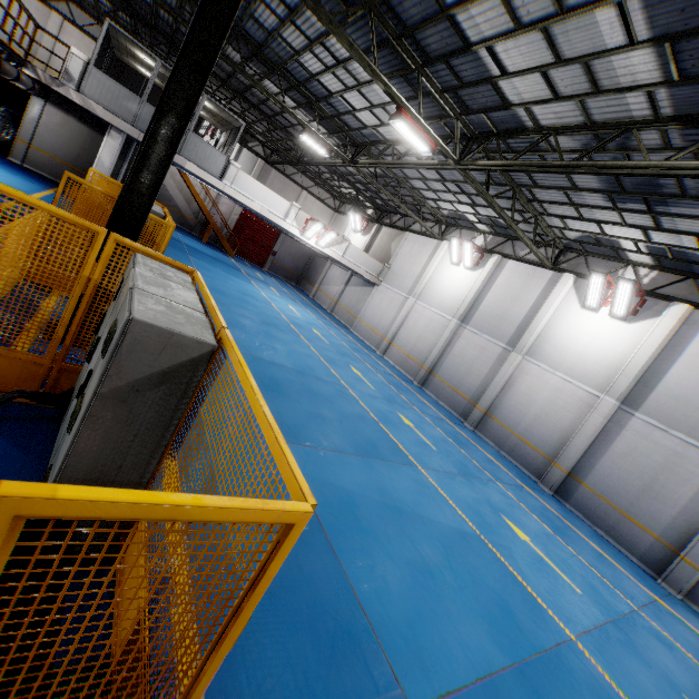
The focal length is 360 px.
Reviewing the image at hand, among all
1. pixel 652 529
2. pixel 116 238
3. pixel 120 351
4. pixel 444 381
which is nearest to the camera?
pixel 120 351

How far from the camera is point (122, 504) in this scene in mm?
1024

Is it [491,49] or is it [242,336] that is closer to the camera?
[491,49]

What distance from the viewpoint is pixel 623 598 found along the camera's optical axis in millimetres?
8253

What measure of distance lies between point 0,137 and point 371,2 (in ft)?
66.0

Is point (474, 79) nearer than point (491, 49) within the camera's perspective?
No

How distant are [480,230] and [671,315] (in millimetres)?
10174

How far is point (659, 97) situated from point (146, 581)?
11.0 m

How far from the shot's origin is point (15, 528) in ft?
3.07

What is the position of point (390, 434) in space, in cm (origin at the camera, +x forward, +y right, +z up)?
(996, 113, -237)

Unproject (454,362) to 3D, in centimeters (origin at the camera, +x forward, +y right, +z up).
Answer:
(1848, 544, -65)

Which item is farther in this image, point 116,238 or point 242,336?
point 242,336

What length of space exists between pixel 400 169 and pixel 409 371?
35.2ft

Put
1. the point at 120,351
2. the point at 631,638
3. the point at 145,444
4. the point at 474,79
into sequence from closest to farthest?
the point at 120,351 < the point at 145,444 < the point at 631,638 < the point at 474,79

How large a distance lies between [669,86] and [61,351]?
1084 cm

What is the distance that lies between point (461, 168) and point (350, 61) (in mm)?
4937

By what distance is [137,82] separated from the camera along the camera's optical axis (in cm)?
2391

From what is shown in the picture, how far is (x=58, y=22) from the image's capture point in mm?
21081

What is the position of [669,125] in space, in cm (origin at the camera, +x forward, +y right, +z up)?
(724, 649, 455)

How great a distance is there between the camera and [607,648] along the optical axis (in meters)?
6.00

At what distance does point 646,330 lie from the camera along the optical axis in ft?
42.1

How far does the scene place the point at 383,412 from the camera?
38.0ft

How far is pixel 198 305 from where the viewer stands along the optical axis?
3388mm
